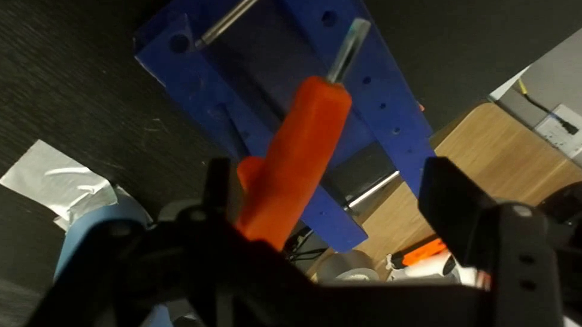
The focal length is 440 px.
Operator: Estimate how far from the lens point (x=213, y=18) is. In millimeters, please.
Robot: around 269 mm
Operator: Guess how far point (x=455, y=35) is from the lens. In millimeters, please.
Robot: around 331 mm
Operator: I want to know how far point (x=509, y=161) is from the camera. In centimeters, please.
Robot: around 82.8 cm
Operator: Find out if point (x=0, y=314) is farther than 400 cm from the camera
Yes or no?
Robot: no
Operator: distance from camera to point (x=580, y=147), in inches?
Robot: around 44.3 in
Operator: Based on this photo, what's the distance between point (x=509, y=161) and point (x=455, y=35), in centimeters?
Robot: around 57.4 cm
